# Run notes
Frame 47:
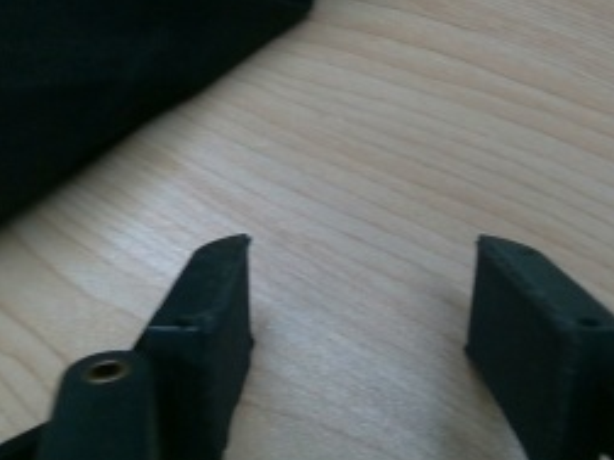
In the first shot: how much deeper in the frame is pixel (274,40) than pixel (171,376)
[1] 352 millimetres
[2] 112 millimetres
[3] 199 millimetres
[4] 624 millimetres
[2] 112 millimetres
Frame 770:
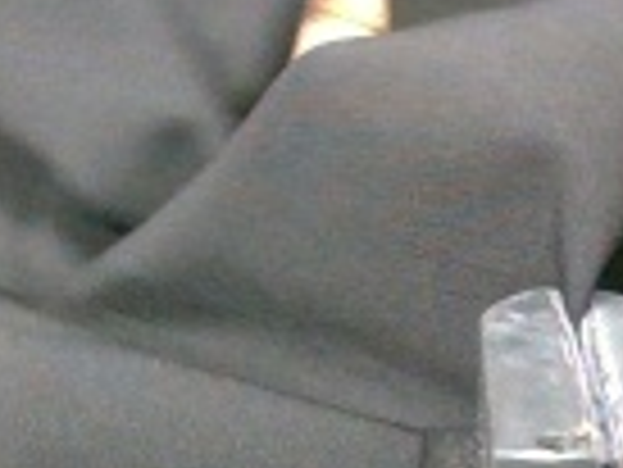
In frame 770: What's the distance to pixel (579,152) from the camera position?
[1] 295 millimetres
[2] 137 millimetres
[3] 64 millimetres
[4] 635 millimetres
[2] 137 millimetres
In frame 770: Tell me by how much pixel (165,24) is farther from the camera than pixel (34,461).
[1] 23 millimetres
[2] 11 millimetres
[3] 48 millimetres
[3] 48 millimetres
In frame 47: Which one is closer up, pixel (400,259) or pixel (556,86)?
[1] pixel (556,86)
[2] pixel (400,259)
[2] pixel (400,259)
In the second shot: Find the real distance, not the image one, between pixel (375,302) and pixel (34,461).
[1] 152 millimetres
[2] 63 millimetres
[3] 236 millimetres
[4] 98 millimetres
[2] 63 millimetres
